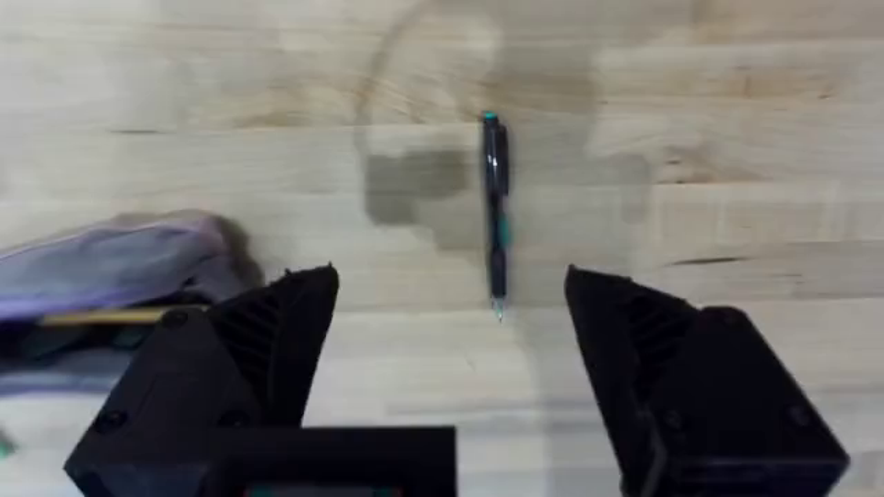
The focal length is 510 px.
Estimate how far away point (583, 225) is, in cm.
36.1
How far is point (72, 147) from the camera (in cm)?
34.3
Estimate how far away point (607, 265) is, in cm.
36.9
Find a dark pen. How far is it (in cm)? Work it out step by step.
Position in the image: (495, 147)
Opposite edges: (493, 113), (502, 319)
Apparent span = sqrt((502 - 493)**2 + (319 - 113)**2) = 206 px
Physical span ~ 15.0 cm
Distance from the camera = focal length * physical span / apparent span = 510 * 15.0 / 206 = 37.1 cm
